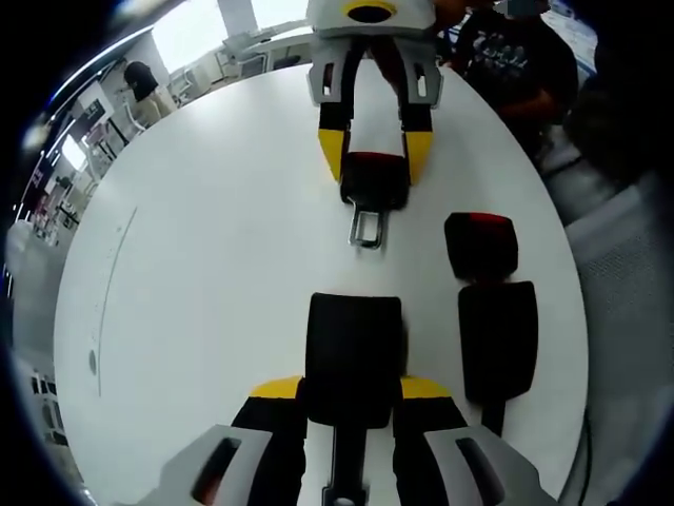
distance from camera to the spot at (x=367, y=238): 16.2 cm
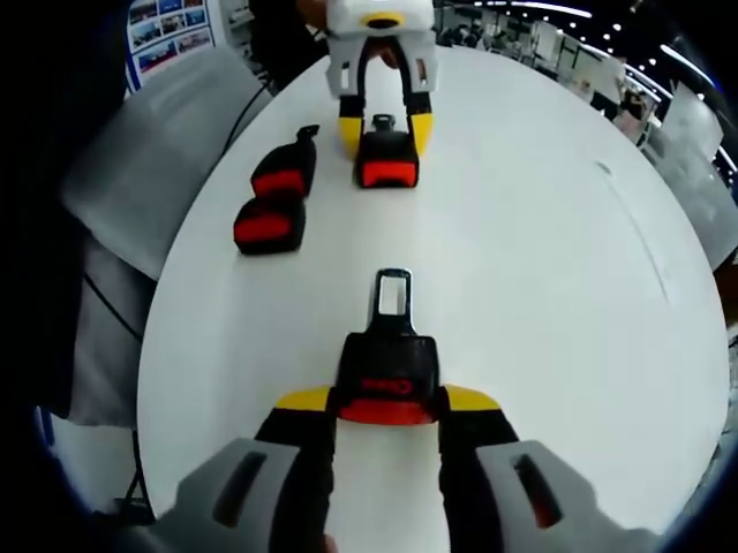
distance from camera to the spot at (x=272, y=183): 17.8 cm
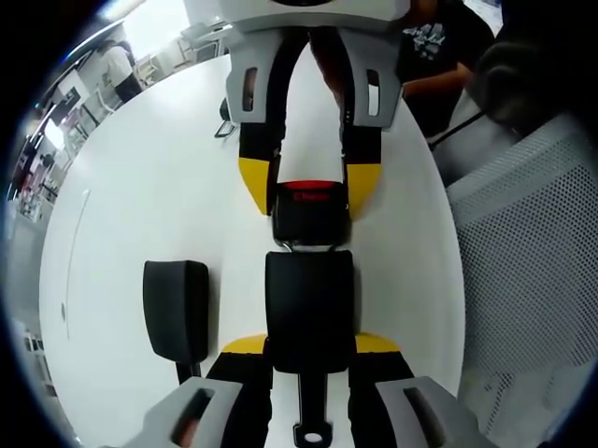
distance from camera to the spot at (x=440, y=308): 12.4 cm
